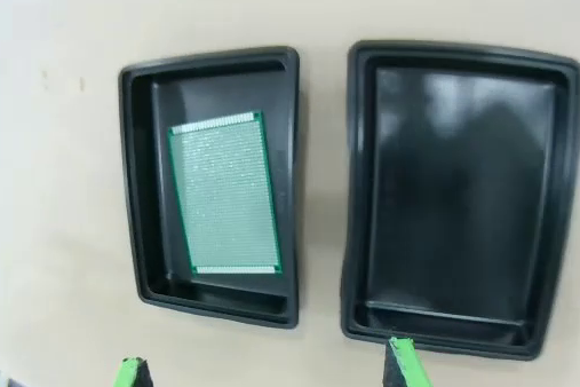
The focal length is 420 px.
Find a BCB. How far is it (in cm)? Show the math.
Location: (224, 191)
Edges: (214, 118), (234, 273)
Span in pixels = √((234 − 214)² + (273 − 118)²) = 156 px
True span ≈ 12.1 cm
Distance = focal length × true span ÷ span in pixels = 420 × 12.1 ÷ 156 = 32.6 cm
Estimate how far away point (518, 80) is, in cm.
21.3
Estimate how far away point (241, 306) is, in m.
0.31
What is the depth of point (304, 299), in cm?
31.3
